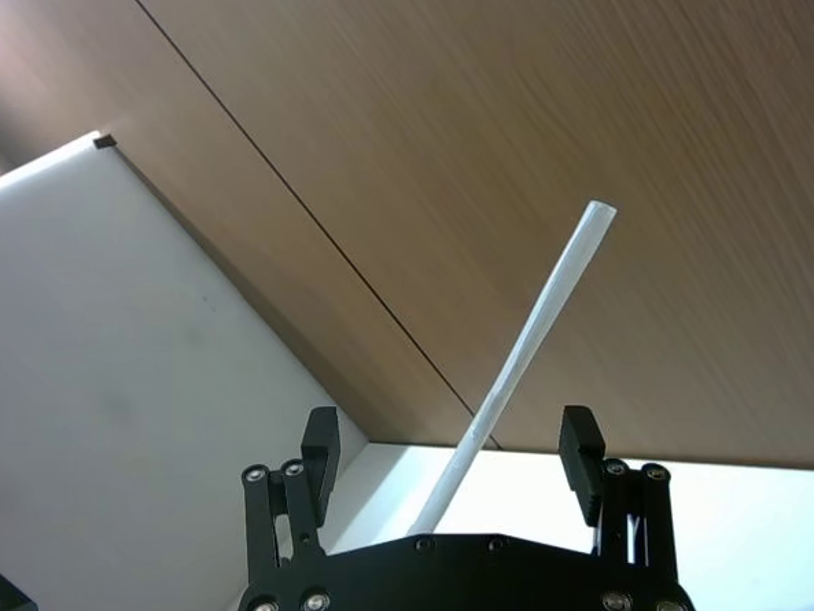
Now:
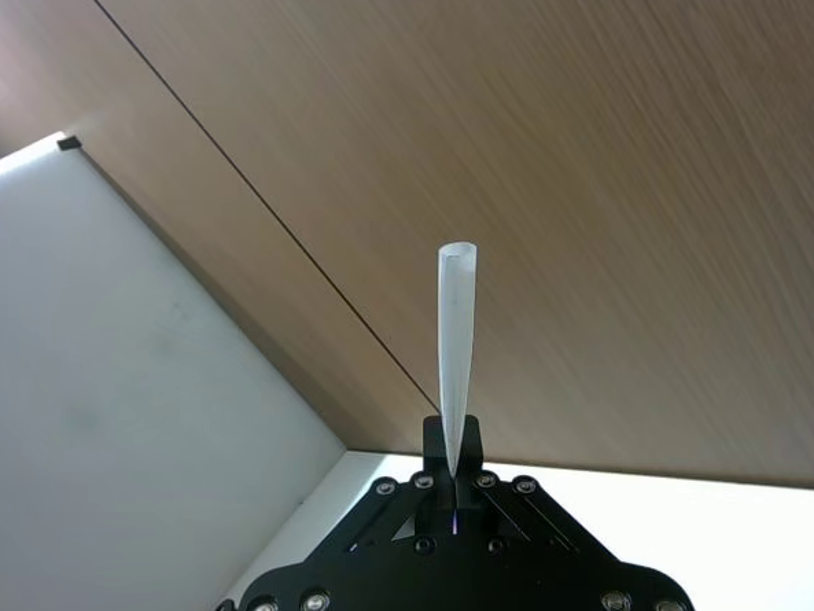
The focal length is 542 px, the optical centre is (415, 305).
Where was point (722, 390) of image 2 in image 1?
[744, 375]
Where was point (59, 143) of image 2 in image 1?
[95, 142]
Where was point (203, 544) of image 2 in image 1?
[230, 530]
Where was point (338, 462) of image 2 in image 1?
[359, 454]
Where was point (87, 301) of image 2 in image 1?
[120, 293]
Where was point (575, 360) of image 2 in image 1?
[600, 347]
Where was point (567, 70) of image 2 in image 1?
[599, 67]
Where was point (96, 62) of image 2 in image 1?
[136, 62]
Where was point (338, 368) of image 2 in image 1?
[362, 359]
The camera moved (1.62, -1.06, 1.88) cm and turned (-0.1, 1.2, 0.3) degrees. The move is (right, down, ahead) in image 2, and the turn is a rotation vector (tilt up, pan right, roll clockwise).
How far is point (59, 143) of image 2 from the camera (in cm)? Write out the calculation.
In image 1: (95, 142)
Lens distortion: small
With the camera's turn undone = (95, 142) rotated by (0.1, -1.2, -0.3) degrees = (78, 141)
Shift in x = 78 − 59 = 19 px
Pixels from centre = 78 − 415 = -337 px
Depth = (focal length × move right − pixels from centre × move ahead) / shift = (542 × 1.62 − (-337) × 1.88) / 19 = (878.04 − (-633.56)) / 19 = 1511.6 / 19 = 79.6 cm
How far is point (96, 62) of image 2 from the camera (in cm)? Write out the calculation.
In image 1: (136, 62)
Lens distortion: small
With the camera's turn undone = (136, 62) rotated by (0.1, -1.2, -0.3) degrees = (120, 60)
Shift in x = 120 − 96 = 24 px
Pixels from centre = 120 − 415 = -295 px
Depth = (focal length × move right − pixels from centre × move ahead) / shift = (542 × 1.62 − (-295) × 1.88) / 24 = (878.04 − (-554.6)) / 24 = 1432.64 / 24 = 59.7 cm
